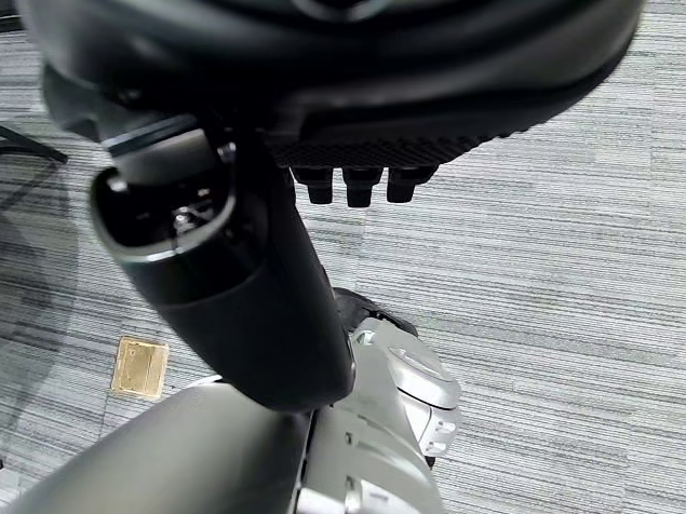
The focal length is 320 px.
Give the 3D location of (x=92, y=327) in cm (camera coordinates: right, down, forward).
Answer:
(-55.3, 15.7, 71.5)

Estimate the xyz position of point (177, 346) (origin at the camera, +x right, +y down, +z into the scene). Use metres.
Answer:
(-0.342, 0.185, 0.670)

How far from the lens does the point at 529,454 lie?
0.553 metres

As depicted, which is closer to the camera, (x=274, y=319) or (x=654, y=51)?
(x=274, y=319)

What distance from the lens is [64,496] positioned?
0.068 metres

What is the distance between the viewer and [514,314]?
0.579 metres

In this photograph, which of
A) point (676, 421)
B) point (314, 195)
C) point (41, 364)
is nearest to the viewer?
point (314, 195)

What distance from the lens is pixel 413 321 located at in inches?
23.76

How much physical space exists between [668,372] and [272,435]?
0.730 meters

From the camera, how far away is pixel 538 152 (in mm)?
601

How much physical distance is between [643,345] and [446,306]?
1.066 feet

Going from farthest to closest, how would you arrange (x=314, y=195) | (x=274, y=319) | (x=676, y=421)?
1. (x=676, y=421)
2. (x=314, y=195)
3. (x=274, y=319)

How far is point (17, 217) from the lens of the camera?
0.803 m

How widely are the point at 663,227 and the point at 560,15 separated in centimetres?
71.4

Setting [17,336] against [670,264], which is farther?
[17,336]

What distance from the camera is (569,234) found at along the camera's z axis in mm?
576

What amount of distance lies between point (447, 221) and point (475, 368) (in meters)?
0.271

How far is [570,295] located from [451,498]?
1.352ft

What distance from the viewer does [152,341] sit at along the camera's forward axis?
2.239 ft

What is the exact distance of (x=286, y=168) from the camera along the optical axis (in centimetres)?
8.0

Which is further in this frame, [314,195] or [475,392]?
[475,392]

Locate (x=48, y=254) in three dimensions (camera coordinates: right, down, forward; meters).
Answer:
(-0.695, -0.006, 0.768)

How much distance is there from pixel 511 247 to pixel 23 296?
1.080m
